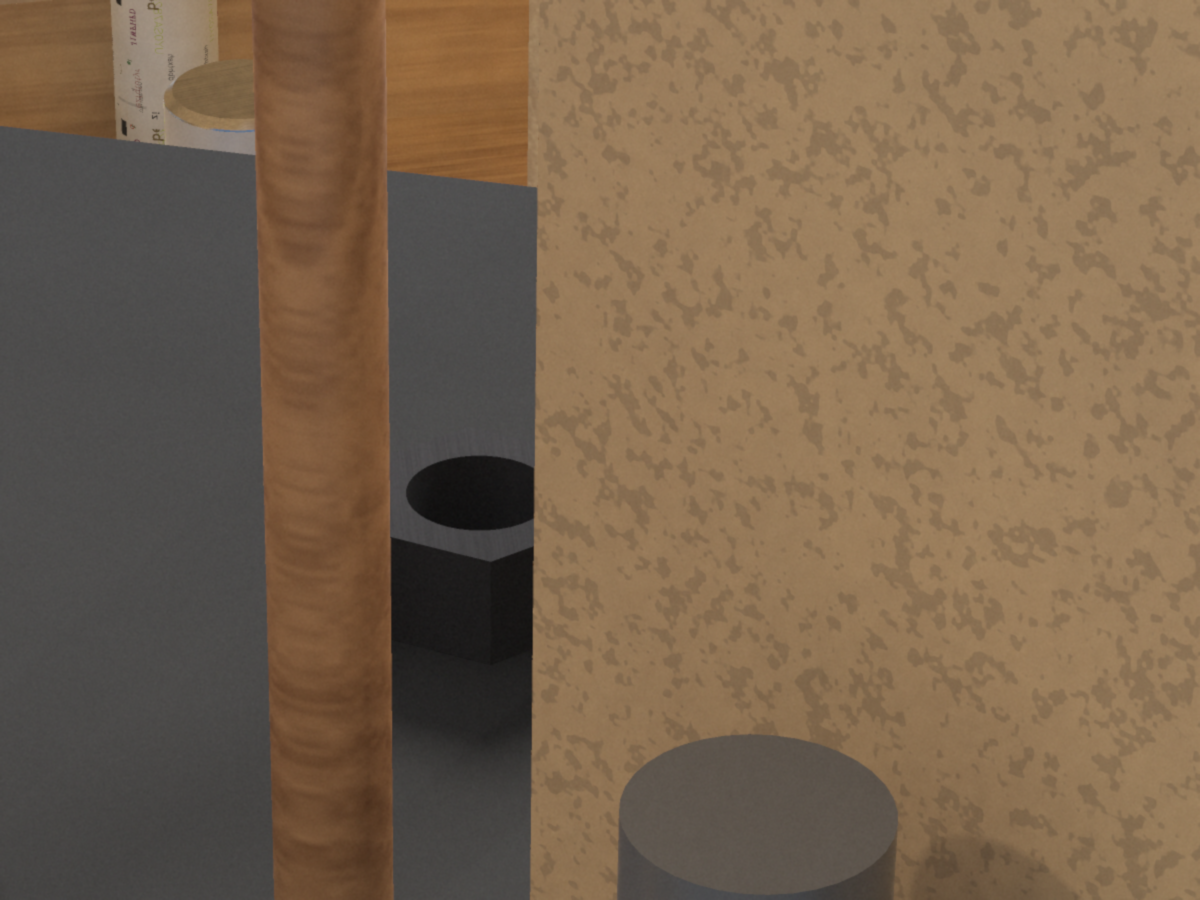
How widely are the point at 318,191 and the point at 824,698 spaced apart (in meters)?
0.12

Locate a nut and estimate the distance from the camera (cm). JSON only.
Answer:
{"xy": [463, 545], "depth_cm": 72.5}

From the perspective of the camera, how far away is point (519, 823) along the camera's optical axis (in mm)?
692

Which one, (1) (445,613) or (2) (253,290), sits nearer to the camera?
(1) (445,613)

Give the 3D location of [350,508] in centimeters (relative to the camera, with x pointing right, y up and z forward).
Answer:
(-3.5, -0.8, 62.3)

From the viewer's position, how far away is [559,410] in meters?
0.53

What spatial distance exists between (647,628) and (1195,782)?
78 mm

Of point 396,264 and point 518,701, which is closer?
point 518,701

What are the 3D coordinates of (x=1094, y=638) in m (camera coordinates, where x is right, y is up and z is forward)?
(0.055, -0.021, 0.489)

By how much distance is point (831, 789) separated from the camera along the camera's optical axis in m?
0.48

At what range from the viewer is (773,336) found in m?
0.50

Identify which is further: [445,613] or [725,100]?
[445,613]

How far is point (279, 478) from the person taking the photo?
0.62 meters

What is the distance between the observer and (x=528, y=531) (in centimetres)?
72.9

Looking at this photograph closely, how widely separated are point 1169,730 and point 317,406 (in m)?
0.17

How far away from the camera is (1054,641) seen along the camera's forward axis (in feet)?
1.62

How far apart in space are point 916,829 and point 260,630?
0.790 ft

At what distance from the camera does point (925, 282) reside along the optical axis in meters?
0.48
